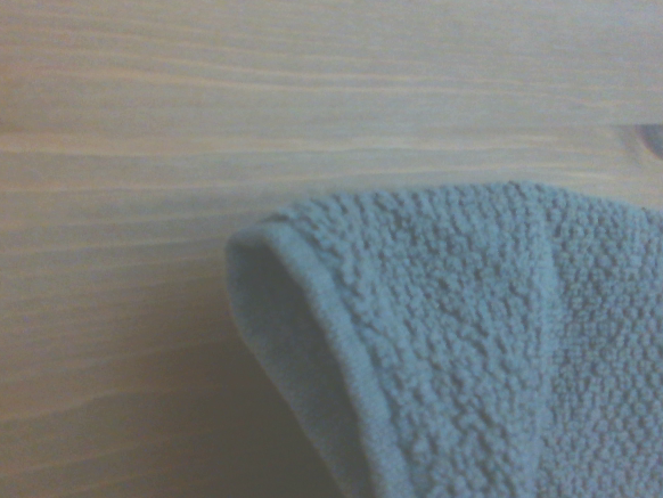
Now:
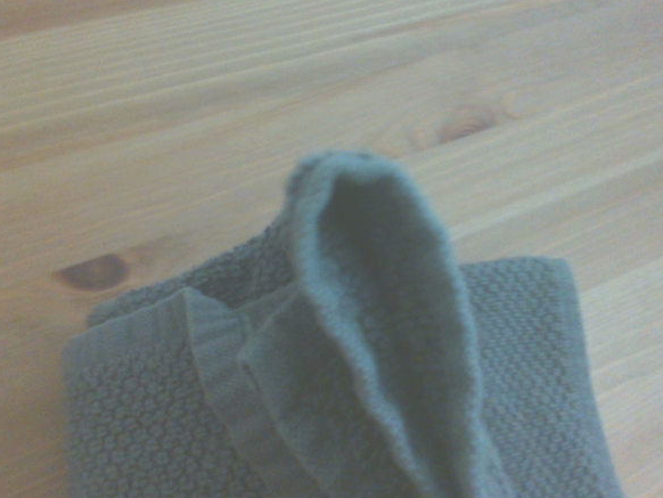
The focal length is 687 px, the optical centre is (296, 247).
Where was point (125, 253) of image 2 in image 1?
out of view
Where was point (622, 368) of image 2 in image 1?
out of view
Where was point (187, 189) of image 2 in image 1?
out of view
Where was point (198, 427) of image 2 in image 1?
out of view
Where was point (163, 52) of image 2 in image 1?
out of view
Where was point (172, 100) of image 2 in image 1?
out of view
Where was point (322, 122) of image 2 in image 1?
out of view
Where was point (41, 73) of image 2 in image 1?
out of view
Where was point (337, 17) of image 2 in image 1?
out of view
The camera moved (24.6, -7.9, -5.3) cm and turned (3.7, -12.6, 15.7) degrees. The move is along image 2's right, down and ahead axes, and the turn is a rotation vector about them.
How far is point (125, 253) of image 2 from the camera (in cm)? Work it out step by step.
Same point in image 1: out of view, so can't triangulate
Depth by eye ~ 28.2 cm
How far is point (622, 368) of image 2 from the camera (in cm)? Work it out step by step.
Same point in image 1: out of view, so can't triangulate
Depth by eye ~ 32.6 cm
